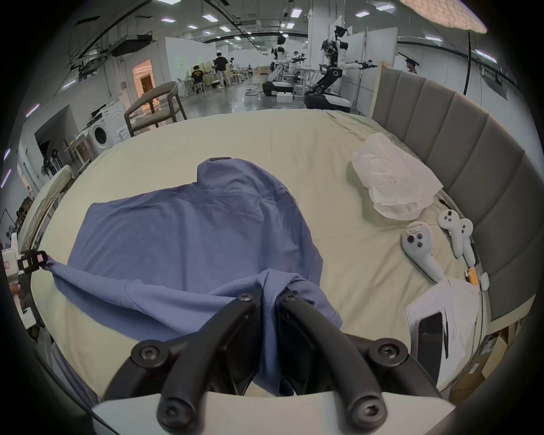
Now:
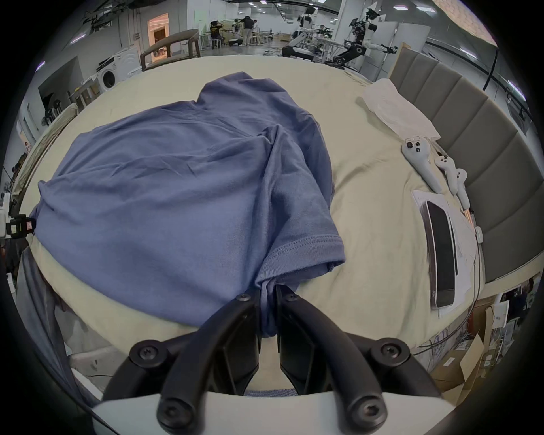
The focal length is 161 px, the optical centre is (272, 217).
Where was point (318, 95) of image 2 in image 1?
[303, 191]
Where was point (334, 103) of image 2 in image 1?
[322, 201]
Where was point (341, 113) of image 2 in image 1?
[331, 219]
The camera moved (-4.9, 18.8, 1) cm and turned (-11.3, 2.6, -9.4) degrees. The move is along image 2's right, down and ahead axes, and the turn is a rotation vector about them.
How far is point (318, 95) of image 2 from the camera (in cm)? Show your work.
In image 1: (303, 191)
Lens distortion: too large to triangulate
Depth by eye: about 30.7 cm
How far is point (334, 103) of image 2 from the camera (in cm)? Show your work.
In image 1: (322, 201)
Lens distortion: too large to triangulate
Depth by eye: about 29.7 cm
